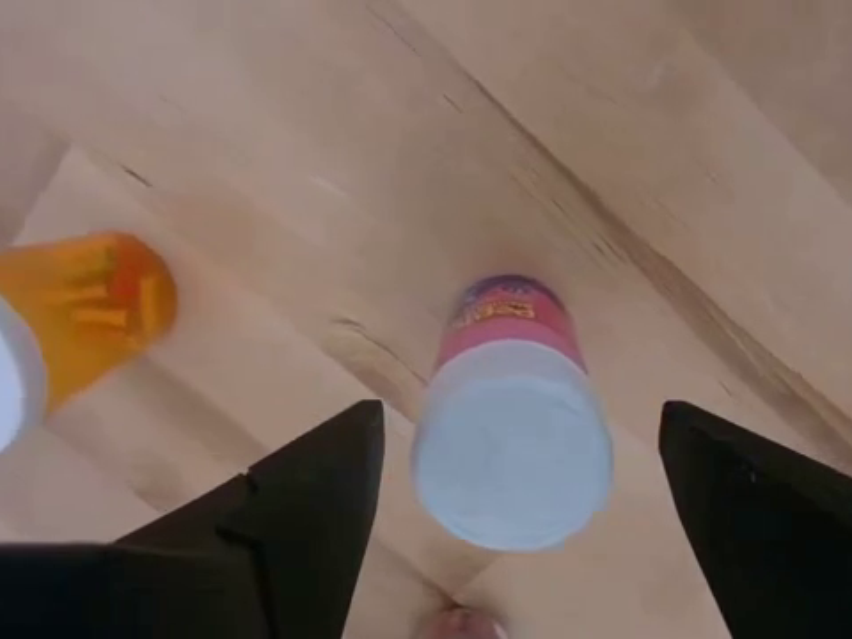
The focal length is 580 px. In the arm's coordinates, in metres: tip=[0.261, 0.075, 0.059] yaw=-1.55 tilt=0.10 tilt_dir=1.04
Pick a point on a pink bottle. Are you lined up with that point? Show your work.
Pink bottle: at (508, 426)
Going straight down, the gripper lands at: (529, 420)
Error right in the picture ≈ -0.004 m
Error up in the picture ≈ 0.002 m
Picture right, in the arm's axes = (cos(yaw), sin(yaw)) = (cos(-1.55), sin(-1.55)) = (0.021, -1.000)
Picture up, in the arm's axes = (-sin(yaw), cos(yaw)) = (1.000, 0.021)
Move = error right × picture right + error up × picture up = -0.004 × (0.021, -1.000) + 0.002 × (1.000, 0.021) = (0.002, 0.004) m
Goal = tip + move = (0.261, 0.075) + (0.002, 0.004) = (0.263, 0.079) m
Length of the move = √(0.002² + 0.004²) = 0.004 m
Lined up (within 0.02 m)? 0.004 < 0.02, so yes
